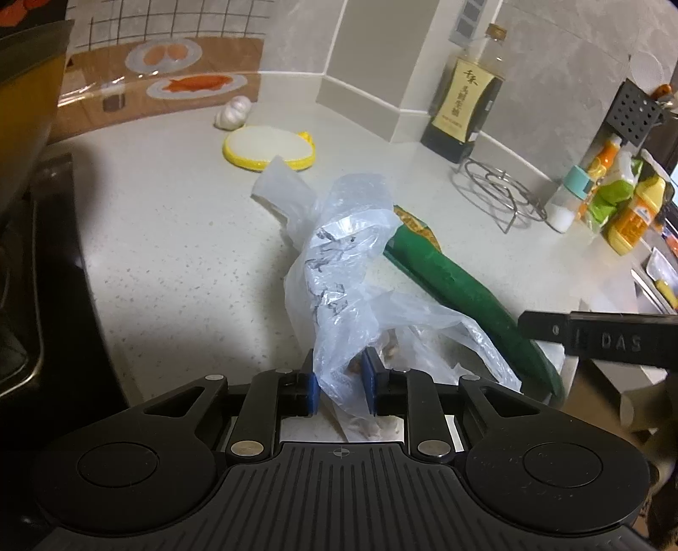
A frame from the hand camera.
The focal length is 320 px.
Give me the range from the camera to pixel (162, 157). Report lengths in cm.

28.8

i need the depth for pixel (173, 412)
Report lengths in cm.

7.3

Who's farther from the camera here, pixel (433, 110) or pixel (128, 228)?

pixel (433, 110)

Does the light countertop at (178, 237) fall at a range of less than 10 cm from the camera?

no

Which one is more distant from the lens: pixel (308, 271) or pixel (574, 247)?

pixel (574, 247)

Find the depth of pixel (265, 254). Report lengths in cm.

23.1

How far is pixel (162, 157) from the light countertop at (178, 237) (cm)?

14.5

